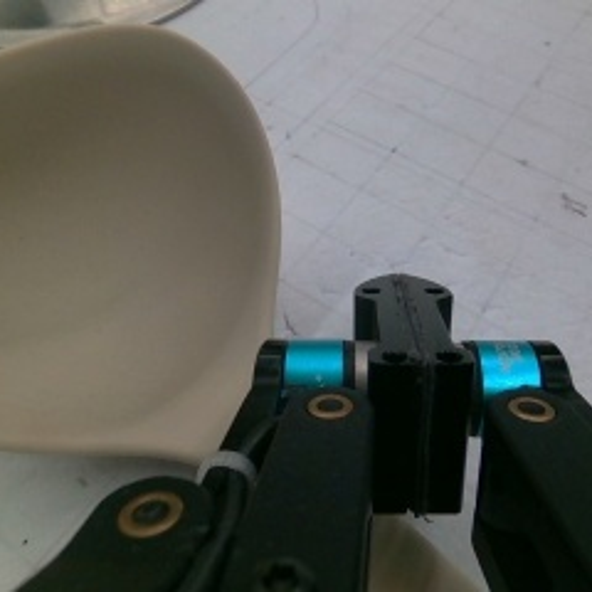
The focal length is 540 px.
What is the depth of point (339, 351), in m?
0.08
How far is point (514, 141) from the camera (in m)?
0.17
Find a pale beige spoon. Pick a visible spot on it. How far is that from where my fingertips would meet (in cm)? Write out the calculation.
Where the fingertips would meet: at (394, 326), depth ≈ 11.2 cm
Pale beige spoon: at (53, 201), depth ≈ 10.3 cm
Forward = object depth - fingertip depth = 10.3 - 11.2 = -0.9 cm
Right of the fingertips ≈ -6.7 cm
Down from the fingertips ≈ -2.5 cm
Total distance = √(forward² + right² + down²) = √((-0.9)² + (-6.7)² + (-2.5)²) = 7.2 cm
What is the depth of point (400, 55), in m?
0.19
